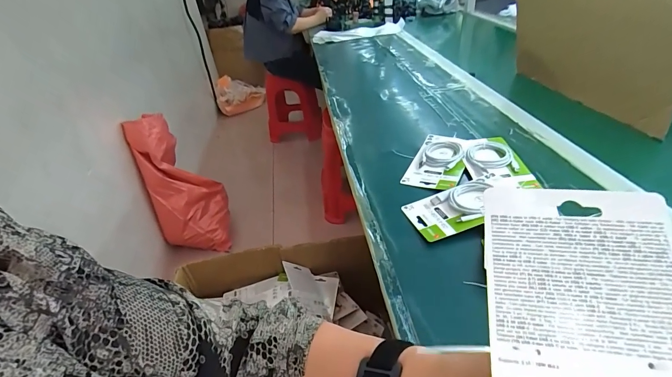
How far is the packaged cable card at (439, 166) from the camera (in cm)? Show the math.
Edges: (408, 167), (465, 166)
Real size ≈ 11.2 cm
Size in the image = √((465 − 408)² + (167 − 166)²) = 57 px
Focal length ≈ 340 px
Depth = focal length × real size / size in the image = 340 × 11.2 / 57 = 66.8 cm
